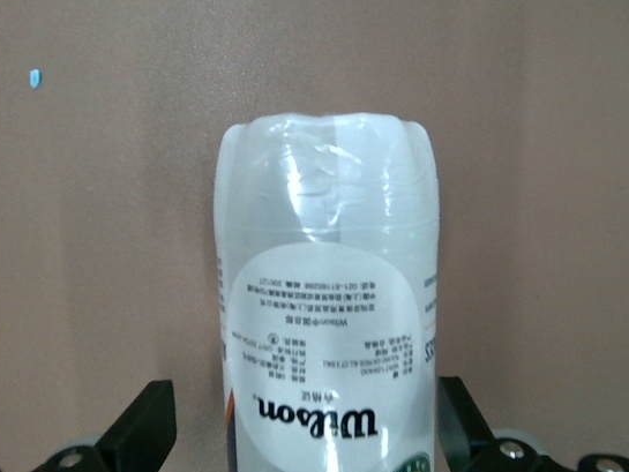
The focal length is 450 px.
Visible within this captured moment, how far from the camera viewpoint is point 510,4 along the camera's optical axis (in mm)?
177

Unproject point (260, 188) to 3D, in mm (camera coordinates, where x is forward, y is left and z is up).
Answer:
(126, 15, 13)

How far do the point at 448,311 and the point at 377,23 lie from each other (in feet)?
0.412

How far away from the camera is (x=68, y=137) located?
182 mm

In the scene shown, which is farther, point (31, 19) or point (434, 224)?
point (31, 19)

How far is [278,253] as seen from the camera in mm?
125

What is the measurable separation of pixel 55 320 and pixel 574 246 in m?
0.226

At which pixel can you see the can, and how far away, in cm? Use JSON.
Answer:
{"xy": [328, 327], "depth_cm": 12.3}

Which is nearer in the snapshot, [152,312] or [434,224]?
[434,224]

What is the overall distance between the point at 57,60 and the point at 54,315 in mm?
104

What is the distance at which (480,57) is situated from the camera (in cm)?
18.0

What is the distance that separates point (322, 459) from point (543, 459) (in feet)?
0.193

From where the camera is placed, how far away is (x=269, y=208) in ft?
0.410

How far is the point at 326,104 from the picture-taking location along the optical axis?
7.16 inches

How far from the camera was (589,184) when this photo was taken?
7.44 inches

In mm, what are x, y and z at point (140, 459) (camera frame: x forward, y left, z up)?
(127, 48, -62)

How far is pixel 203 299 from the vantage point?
193 mm
